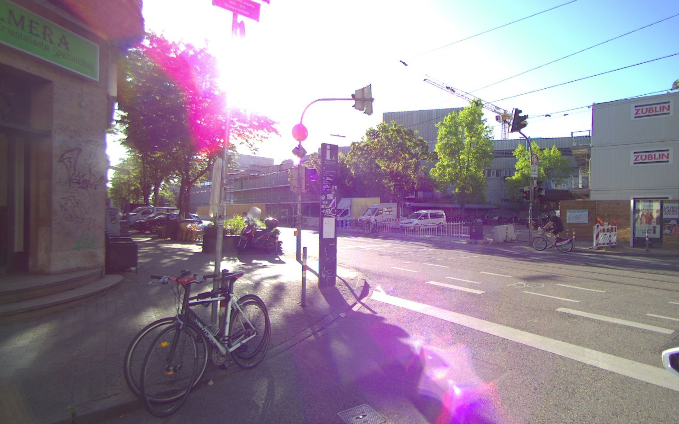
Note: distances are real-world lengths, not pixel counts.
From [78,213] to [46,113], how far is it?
1571 millimetres

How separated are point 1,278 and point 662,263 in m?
17.0

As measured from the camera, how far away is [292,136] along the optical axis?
11638mm

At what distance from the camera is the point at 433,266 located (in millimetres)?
10230

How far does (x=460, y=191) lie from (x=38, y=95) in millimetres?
43331

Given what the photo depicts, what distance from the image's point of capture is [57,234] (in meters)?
5.55

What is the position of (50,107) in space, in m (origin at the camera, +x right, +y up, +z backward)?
(-4.54, 1.59, -5.42)

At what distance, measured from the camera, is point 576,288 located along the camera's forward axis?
728cm

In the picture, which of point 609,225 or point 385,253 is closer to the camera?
point 385,253

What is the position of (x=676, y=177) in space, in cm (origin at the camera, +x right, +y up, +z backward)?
(2017, 213, -2101)

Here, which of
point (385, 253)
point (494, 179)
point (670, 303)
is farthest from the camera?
point (494, 179)

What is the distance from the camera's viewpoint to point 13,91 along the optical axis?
533 cm

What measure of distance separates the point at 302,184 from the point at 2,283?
7.77 m

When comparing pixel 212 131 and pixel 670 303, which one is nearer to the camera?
pixel 670 303

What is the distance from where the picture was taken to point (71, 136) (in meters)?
5.76

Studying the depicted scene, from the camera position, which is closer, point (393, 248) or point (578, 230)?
point (393, 248)

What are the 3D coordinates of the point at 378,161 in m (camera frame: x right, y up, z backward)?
(3.95, 5.49, -37.62)

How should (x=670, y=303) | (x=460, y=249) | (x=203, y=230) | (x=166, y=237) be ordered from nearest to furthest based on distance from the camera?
(x=670, y=303) → (x=203, y=230) → (x=460, y=249) → (x=166, y=237)

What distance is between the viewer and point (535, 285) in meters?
7.58

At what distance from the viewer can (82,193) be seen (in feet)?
19.5

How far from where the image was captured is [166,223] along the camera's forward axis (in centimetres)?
1759

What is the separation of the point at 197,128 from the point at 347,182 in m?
25.5

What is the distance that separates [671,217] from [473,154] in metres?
25.9
